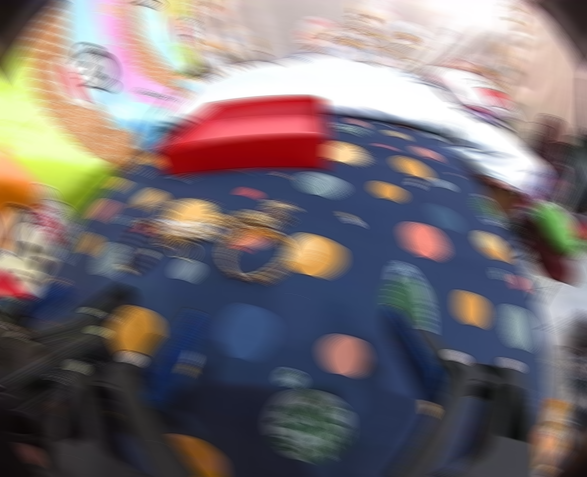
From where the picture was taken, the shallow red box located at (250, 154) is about 26.9 cm away.
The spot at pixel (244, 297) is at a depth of 17.3 cm.
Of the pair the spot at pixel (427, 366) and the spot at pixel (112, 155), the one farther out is the spot at pixel (112, 155).
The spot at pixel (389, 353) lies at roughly 13.8 cm from the camera.
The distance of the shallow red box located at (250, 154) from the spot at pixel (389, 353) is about 26.4 cm.
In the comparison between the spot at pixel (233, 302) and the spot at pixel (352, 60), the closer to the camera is the spot at pixel (233, 302).
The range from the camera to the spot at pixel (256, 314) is 16.4 cm.
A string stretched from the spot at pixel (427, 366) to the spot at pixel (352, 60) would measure 130.9 cm.
